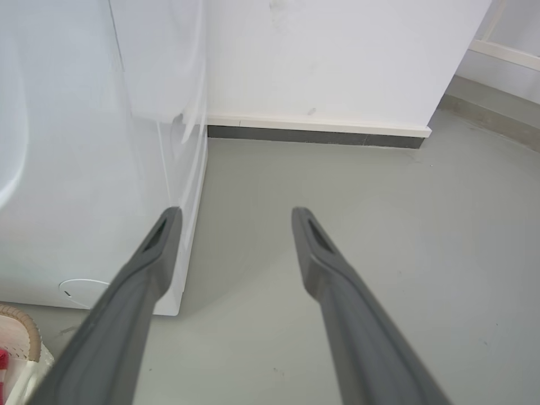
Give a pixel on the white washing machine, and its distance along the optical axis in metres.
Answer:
(43, 197), 0.238 metres

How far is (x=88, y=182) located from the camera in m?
0.23

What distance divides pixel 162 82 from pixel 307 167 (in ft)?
1.98

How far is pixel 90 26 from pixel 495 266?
0.81 meters

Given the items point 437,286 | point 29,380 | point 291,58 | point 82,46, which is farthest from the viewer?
point 291,58

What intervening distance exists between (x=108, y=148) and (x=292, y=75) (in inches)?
26.34

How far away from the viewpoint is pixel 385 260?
624 millimetres

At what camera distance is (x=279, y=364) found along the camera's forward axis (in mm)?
446

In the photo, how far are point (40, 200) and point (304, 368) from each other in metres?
0.43

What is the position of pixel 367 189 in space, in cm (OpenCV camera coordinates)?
(26.0, -3.7, 79.0)

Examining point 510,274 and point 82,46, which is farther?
point 510,274

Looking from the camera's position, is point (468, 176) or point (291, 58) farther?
point (468, 176)

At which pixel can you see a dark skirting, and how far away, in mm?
[313, 135], 902 mm

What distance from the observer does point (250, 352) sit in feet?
1.48

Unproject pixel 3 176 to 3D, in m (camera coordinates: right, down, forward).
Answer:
(-0.263, -0.025, 0.238)

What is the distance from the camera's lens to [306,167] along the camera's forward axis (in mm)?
827

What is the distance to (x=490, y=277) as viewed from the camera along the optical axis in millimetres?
628

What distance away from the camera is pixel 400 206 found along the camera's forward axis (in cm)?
75.4

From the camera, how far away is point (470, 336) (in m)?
0.53
